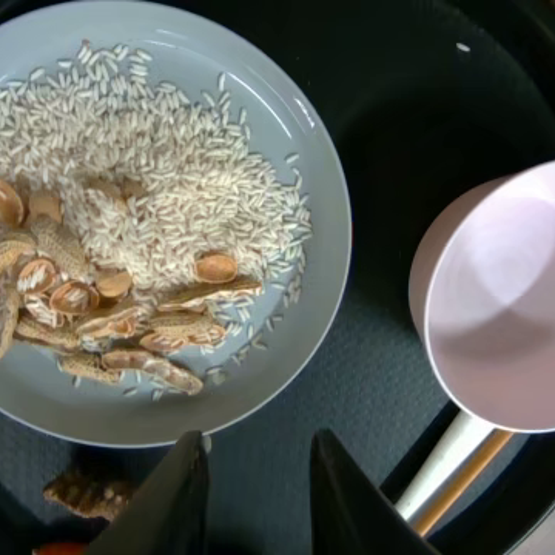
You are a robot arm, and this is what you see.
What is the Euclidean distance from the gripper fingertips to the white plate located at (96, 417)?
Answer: The gap is 16.3 cm.
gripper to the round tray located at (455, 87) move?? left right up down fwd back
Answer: Move the gripper 8.8 cm to the right, 5.1 cm up and 17.1 cm forward.
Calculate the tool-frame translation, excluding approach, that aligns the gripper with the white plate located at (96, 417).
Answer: The in-plane displacement from the gripper axis to the white plate located at (96, 417) amounts to 7.8 cm to the left and 9.0 cm down.
